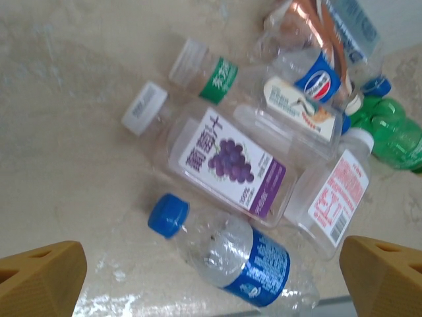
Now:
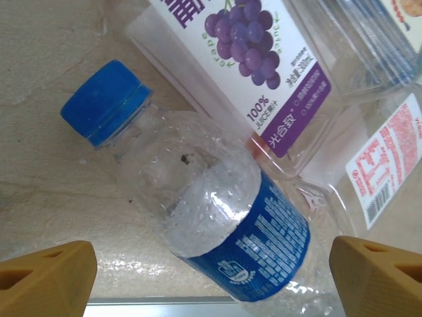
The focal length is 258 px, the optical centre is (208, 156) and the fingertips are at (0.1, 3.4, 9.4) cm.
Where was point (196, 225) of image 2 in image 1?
[223, 269]
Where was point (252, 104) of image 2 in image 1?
[240, 194]
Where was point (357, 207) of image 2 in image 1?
[322, 235]
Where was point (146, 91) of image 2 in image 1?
[187, 205]
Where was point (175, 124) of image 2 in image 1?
[203, 219]
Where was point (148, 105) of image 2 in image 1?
[188, 212]
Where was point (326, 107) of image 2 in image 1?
[286, 179]
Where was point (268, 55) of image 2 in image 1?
[243, 166]
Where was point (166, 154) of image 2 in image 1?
[202, 236]
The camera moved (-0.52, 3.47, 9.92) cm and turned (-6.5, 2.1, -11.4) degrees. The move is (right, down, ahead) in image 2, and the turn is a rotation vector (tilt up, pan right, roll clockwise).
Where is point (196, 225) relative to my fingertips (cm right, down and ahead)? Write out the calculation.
In image 1: (223, 269)
Lens distortion: small, but the point shifts too little to triangulate reliably
Depth by eye ≈ 9.5 cm
Right of the camera = (x − centre x) × depth / focal length = (196 − 208) × 9.5 / 258 = -0.4 cm
Down from the camera = (y − centre y) × depth / focal length = (225 − 156) × 9.5 / 258 = 2.5 cm
From the fingertips = (right, down, depth) − fingertips = (-0.4, 2.5, 9.5) − (0.1, 3.4, 9.4) = (-0.5, -0.9, 0.1) cm
Between the fingers? maybe
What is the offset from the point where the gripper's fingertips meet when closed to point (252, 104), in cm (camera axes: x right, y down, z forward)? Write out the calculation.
In image 1: (240, 194)
Lens distortion: small
Without the rotation = (240, 194) rotated by (6.5, -2.1, 11.4) degrees = (225, 169)
Disparity in y = 169 − 104 = 65 px
Pixels from centre = 169 − 156 = 13 px
Depth = (focal length × move down − pixels from centre × move ahead) / disparity = (258 × 3.47 − 13 × 9.92) / 65 = (895.26 − 128.96) / 65 = 766.3 / 65 = 11.8 cm
Right of the camera = (x − centre x) × depth / focal length = (252 − 208) × 11.8 / 258 = 2.0 cm
Down from the camera = (y − centre y) × depth / focal length = (104 − 156) × 11.8 / 258 = -2.4 cm
From the fingertips = (right, down, depth) − fingertips = (2.0, -2.4, 11.8) − (0.1, 3.4, 9.4) = (1.9, -5.8, 2.4) cm
Between the fingers? no
